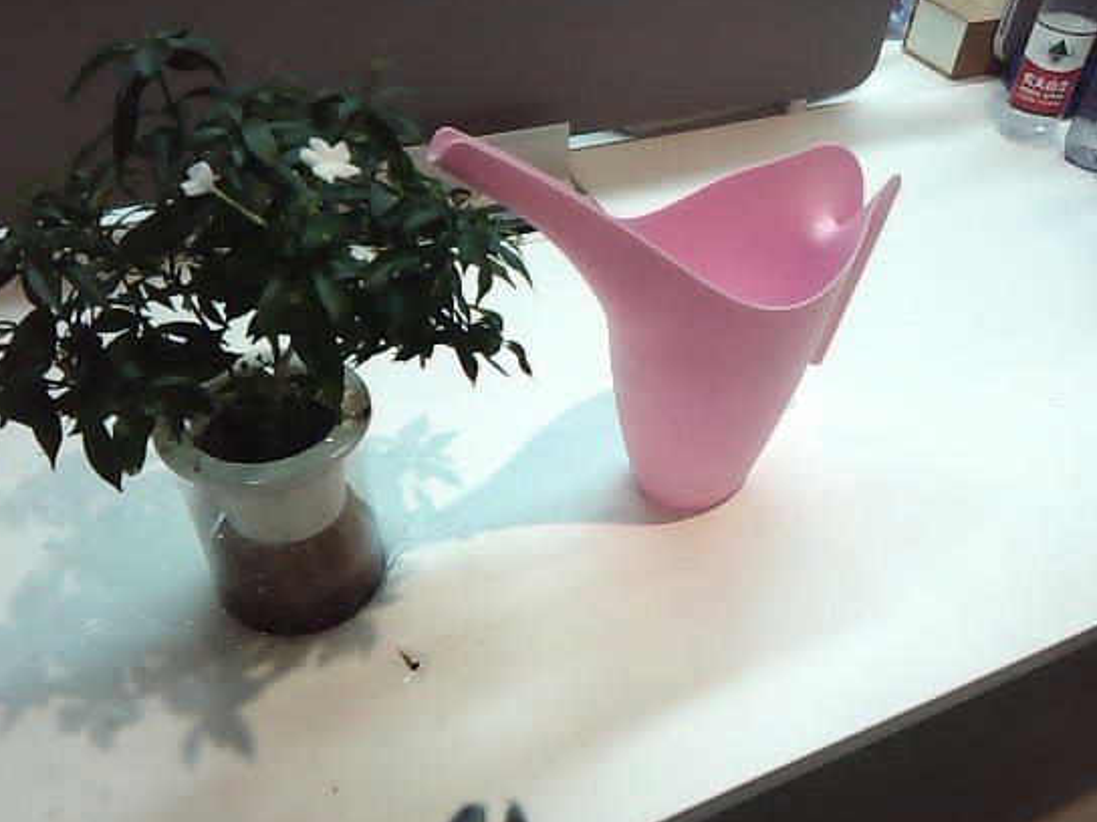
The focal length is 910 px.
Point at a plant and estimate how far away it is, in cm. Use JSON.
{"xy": [289, 232], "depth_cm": 35.4}
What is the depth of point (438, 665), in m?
0.544
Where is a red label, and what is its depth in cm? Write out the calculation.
Pixel: (1041, 91)
Edge pixels: (1012, 82), (1069, 94)
Size in the image = √((1069 - 1012)² + (94 - 82)²) = 58 px
Actual size ≈ 6.3 cm
Depth = focal length × actual size / size in the image = 910 × 6.3 / 58 = 98.8 cm
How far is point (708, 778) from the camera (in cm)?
50.3
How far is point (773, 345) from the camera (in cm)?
49.7
